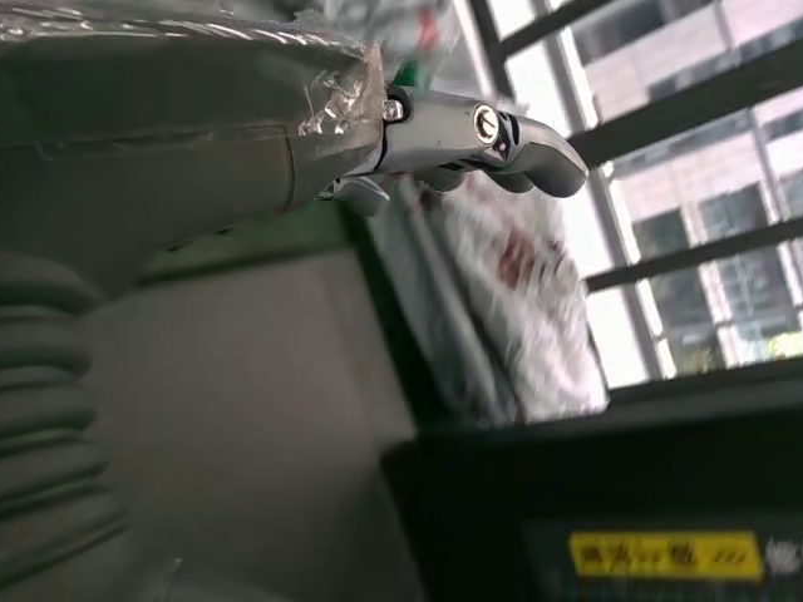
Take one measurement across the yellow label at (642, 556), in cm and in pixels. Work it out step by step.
Real span ≈ 10.2 cm
Edge pixels: (572, 556), (759, 556)
Span in the image = 759 − 572 = 187 px
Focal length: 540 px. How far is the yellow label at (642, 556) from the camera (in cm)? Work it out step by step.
Distance from the camera = focal length × real span ÷ span in the image = 540 × 10.2 ÷ 187 = 29.5 cm
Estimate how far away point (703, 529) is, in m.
0.285
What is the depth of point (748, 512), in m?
0.272
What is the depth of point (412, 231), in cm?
47.5
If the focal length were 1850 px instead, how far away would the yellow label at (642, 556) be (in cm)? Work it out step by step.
Distance from the camera = focal length × real span ÷ span in the image = 1850 × 10.2 ÷ 187 = 100.9 cm
